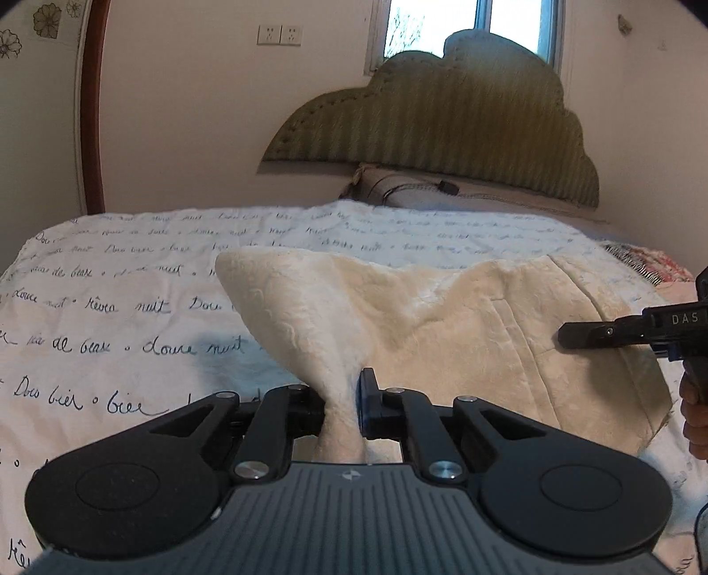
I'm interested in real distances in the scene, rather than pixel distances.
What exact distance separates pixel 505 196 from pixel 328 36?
3.508 feet

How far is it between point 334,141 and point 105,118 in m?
0.99

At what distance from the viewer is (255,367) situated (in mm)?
251

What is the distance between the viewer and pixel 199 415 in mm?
81

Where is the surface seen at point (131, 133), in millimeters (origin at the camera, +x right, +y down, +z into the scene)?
(-892, -663, 990)

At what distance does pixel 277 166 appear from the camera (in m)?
1.26

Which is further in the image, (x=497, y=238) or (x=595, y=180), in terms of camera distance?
(x=595, y=180)

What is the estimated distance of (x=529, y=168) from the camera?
1531 millimetres

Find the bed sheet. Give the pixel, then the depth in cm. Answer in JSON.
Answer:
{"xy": [111, 310], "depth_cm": 27.1}

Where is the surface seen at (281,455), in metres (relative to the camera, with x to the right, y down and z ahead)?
(-0.015, 0.034, 0.065)

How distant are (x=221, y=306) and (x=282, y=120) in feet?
3.68

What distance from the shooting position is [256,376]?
0.795 feet

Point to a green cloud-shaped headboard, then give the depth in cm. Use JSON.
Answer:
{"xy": [443, 120], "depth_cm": 128.7}

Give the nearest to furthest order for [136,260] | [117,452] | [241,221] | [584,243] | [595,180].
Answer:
[117,452]
[136,260]
[241,221]
[584,243]
[595,180]

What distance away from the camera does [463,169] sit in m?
1.44

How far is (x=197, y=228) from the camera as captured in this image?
46.9 cm

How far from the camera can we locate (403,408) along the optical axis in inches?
3.61

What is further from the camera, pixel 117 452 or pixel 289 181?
pixel 289 181

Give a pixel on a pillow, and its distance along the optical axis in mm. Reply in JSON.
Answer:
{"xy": [412, 190], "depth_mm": 1036}

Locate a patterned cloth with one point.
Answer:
(642, 261)

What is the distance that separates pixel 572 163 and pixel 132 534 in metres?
2.27
